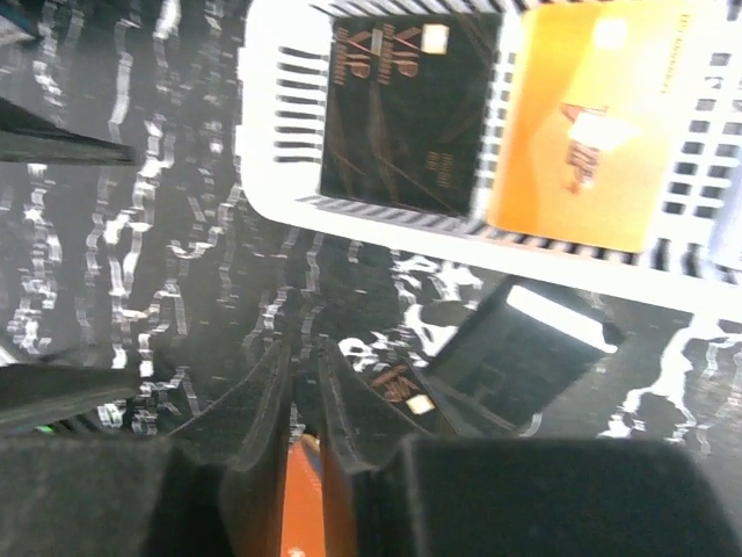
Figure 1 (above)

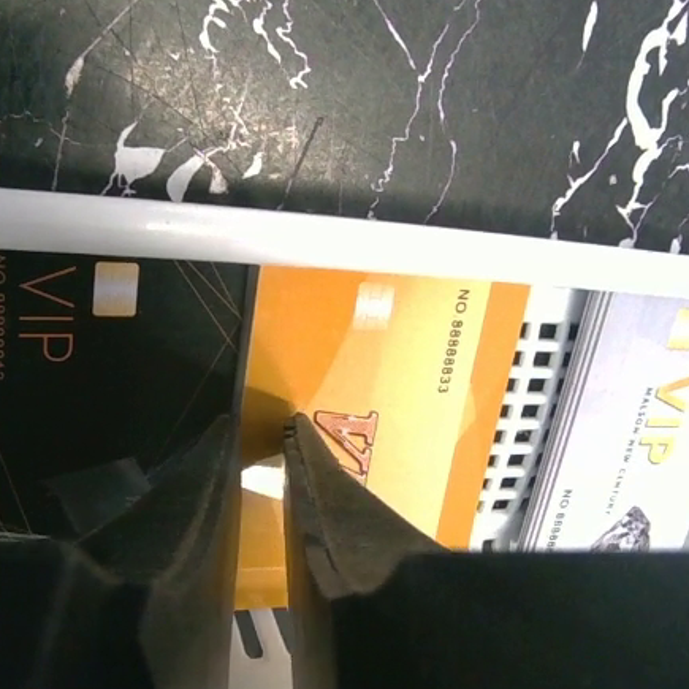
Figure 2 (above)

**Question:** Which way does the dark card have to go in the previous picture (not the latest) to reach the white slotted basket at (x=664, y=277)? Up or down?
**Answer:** Down

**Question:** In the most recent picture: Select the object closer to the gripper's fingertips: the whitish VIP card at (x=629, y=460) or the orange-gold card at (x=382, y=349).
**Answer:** The orange-gold card

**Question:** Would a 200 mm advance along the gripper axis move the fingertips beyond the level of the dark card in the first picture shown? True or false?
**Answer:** True

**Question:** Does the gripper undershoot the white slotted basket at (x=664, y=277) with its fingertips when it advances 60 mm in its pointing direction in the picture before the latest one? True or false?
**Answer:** False

